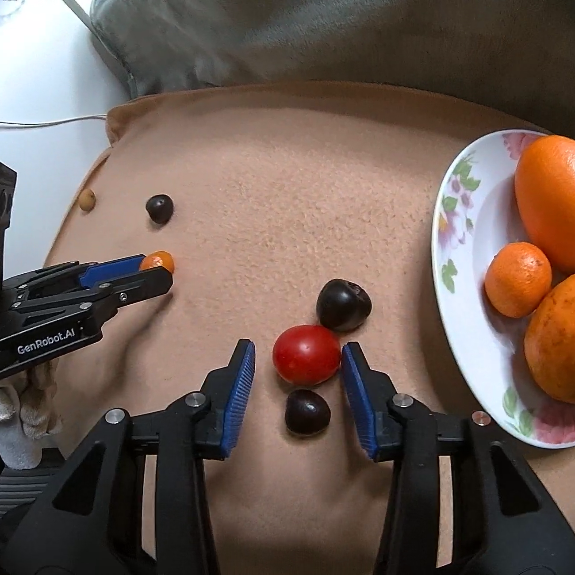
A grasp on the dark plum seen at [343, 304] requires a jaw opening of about 0.026 m.
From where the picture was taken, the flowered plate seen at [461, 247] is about 0.112 m away.
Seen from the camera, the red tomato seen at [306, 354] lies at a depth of 0.115 m.
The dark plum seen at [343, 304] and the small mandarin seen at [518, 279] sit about 0.082 m from each other.
